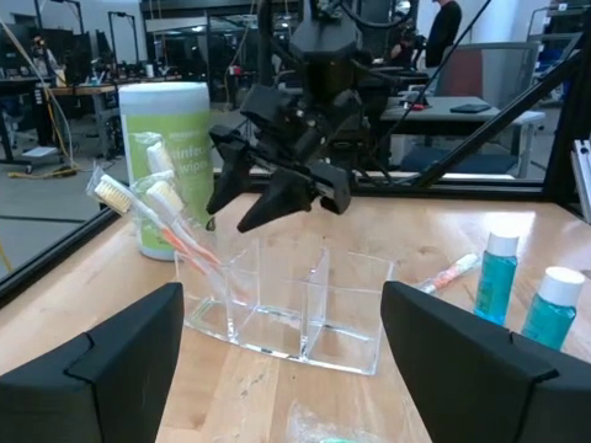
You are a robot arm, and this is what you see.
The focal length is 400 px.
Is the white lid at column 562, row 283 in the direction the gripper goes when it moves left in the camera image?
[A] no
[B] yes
A
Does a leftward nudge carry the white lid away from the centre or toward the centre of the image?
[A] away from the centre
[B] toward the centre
B
